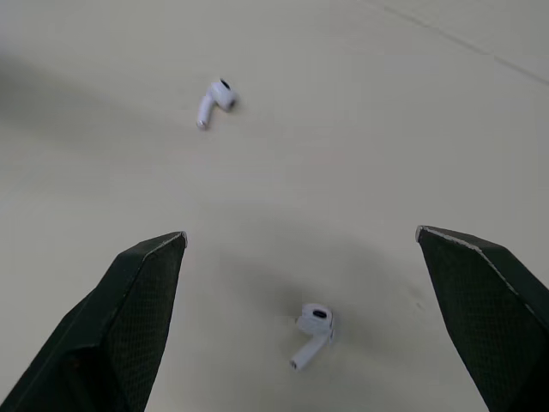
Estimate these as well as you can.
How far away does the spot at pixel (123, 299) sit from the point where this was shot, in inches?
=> about 2.5 in
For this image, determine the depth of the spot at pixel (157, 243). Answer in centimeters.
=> about 8.6 cm
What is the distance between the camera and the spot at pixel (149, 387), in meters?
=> about 0.074 m
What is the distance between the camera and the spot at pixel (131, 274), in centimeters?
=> about 6.8 cm
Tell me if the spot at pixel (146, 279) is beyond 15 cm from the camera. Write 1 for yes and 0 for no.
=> 0
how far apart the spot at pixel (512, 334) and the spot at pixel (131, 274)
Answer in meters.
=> about 0.075 m
